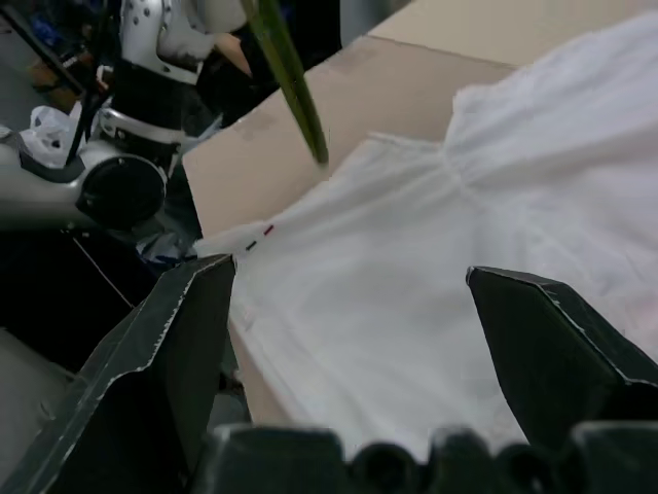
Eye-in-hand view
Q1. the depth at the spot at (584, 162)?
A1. 28.2 cm

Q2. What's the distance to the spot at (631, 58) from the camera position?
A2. 33.3 cm

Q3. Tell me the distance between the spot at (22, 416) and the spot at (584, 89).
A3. 46.2 cm

